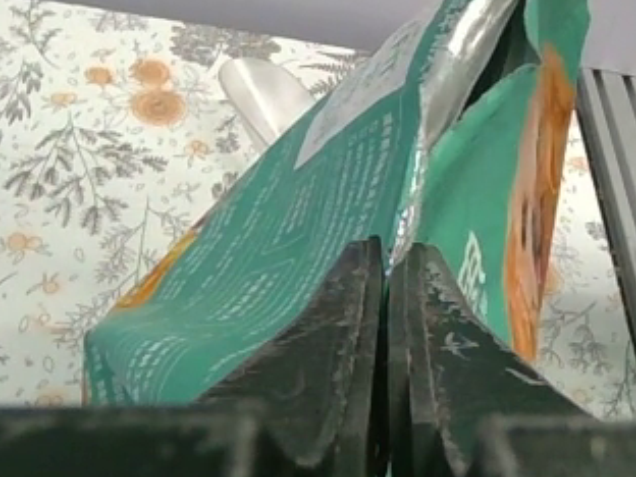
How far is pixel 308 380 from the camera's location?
3.49 inches

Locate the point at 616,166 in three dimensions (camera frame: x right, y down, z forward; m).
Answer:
(0.248, -0.060, 0.703)

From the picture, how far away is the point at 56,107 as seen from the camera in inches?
25.86

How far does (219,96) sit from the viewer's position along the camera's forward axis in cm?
69.2

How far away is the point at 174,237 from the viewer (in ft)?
1.938

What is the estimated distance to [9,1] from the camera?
0.731m

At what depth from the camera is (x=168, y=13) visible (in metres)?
0.767

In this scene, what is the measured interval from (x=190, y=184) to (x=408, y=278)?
1.683 feet

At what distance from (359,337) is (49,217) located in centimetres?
51.8

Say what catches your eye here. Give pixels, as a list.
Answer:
- teal pouch [308, 196]

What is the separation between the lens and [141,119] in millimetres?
661

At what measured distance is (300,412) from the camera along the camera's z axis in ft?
0.264

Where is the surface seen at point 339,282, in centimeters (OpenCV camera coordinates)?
(0.3, 0.6, 12.2)

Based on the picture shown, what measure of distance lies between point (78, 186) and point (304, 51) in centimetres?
23.7
